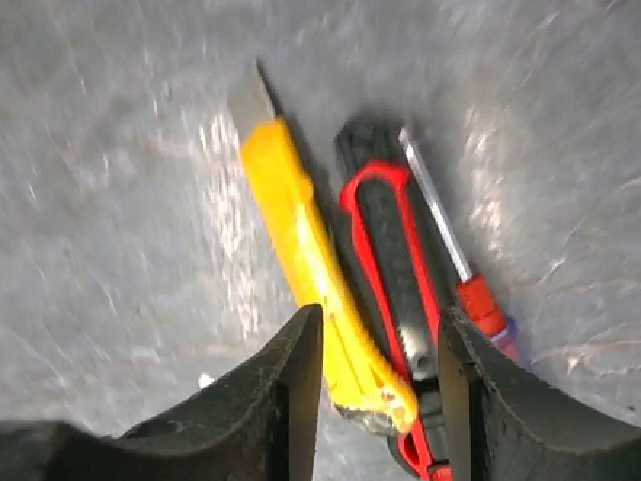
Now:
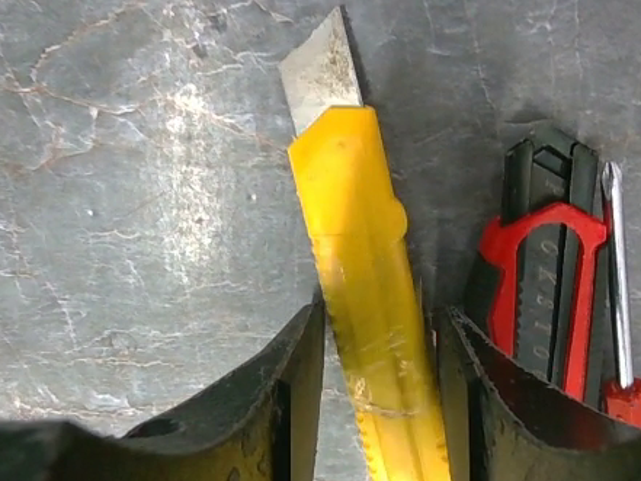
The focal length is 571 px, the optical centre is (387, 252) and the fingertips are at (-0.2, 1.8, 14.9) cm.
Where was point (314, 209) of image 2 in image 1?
[258, 193]
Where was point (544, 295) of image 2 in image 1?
[382, 224]
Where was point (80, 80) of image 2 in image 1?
[96, 143]
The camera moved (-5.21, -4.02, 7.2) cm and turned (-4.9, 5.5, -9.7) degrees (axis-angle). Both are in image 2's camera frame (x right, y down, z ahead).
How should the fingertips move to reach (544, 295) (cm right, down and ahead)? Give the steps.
Match in image 1: (382, 224)
Lens distortion: small
With the camera's turn undone = (382, 224) rotated by (4.9, -5.5, 9.7) degrees = (336, 170)
Disparity in x = 336 - 544 = -208 px
Pixels from centre = 336 - 387 = -51 px
Depth = (focal length · move right - pixels from centre · move ahead) / disparity = (571 · (-5.21) - (-51) · 7.2) / (-208) = (-2974.91 - (-367.2)) / (-208) = -2607.71 / (-208) = 12.5 cm
Right of the camera = (x - centre x) · depth / focal length = (544 - 387) · 12.5 / 571 = 3.4 cm
Down from the camera = (y - centre y) · depth / focal length = (295 - 252) · 12.5 / 571 = 0.9 cm
Offset = (right, down, depth) - fingertips = (3.4, 0.9, 12.5) - (-0.2, 1.8, 14.9) = (3.6, -0.9, -2.4) cm
If I closed now, would that point be between the fingertips? no
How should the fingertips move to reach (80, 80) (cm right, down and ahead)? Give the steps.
Match in image 1: (96, 143)
Lens distortion: small
With the camera's turn undone = (96, 143) rotated by (4.9, -5.5, 9.7) degrees = (44, 27)
Disparity in y = 27 - 80 = -53 px
Pixels from centre = 27 - 252 = -225 px
Depth = (focal length · move down - pixels from centre · move ahead) / disparity = (571 · (-4.02) - (-225) · 7.2) / (-53) = (-2295.42 - (-1620)) / (-53) = -675.42 / (-53) = 12.7 cm
Right of the camera = (x - centre x) · depth / focal length = (80 - 387) · 12.7 / 571 = -6.8 cm
Down from the camera = (y - centre y) · depth / focal length = (80 - 252) · 12.7 / 571 = -3.8 cm
Offset = (right, down, depth) - fingertips = (-6.8, -3.8, 12.7) - (-0.2, 1.8, 14.9) = (-6.6, -5.6, -2.2) cm
If I closed now, would that point be between the fingertips? no
